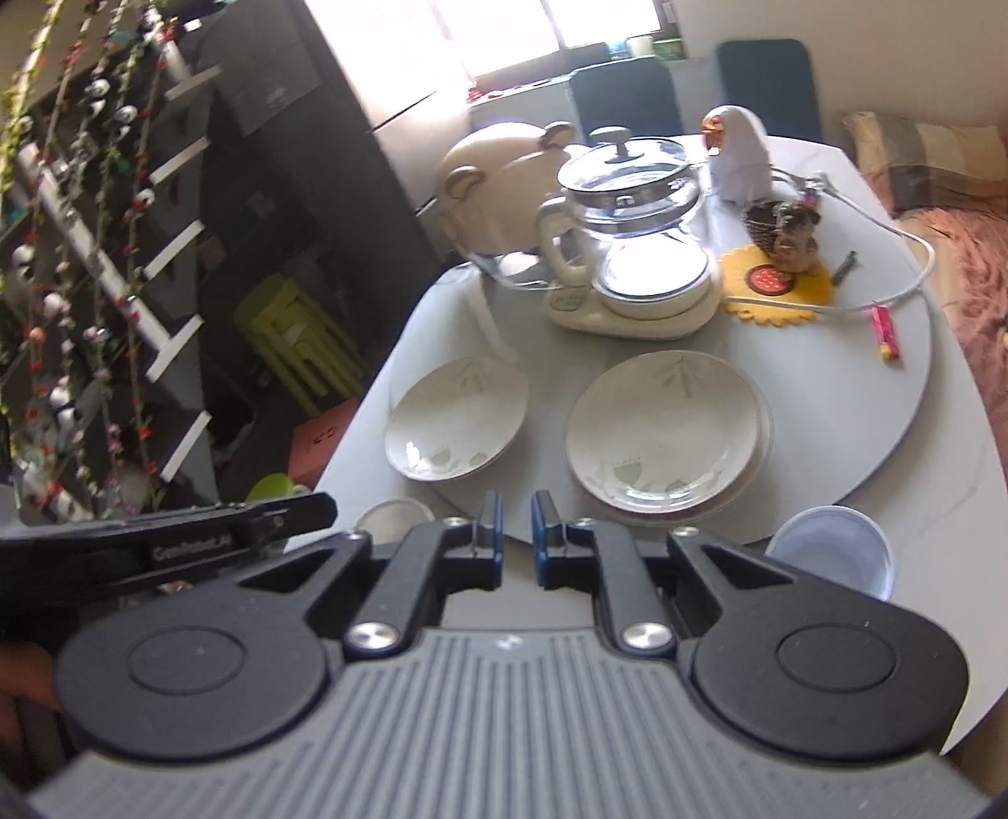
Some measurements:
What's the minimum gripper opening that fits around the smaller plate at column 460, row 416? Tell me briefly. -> My estimate is 0.183 m.
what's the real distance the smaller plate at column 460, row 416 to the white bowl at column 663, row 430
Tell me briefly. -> Just about 0.260 m.
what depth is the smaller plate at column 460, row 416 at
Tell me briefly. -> It's roughly 0.585 m from the lens.
